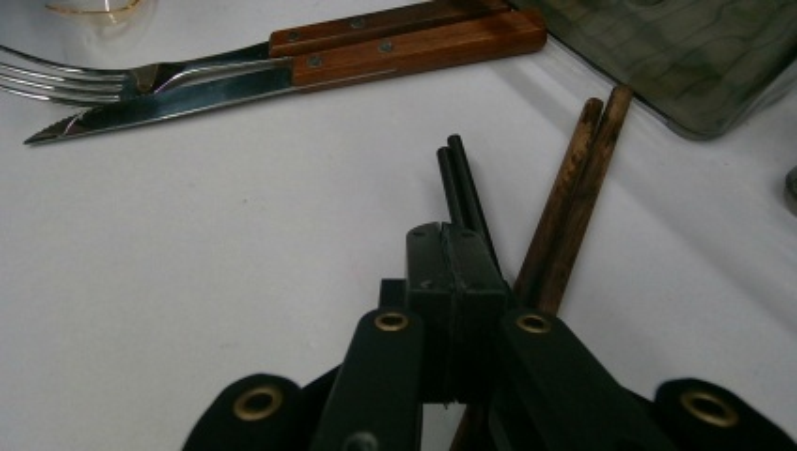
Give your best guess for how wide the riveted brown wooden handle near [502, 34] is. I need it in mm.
Roughly 15 millimetres
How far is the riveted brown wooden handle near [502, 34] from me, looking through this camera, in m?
Roughly 0.152 metres
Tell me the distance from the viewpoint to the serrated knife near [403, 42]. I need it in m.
Roughly 0.155 metres
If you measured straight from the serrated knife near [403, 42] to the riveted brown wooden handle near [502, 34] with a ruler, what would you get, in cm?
Roughly 3.7 centimetres
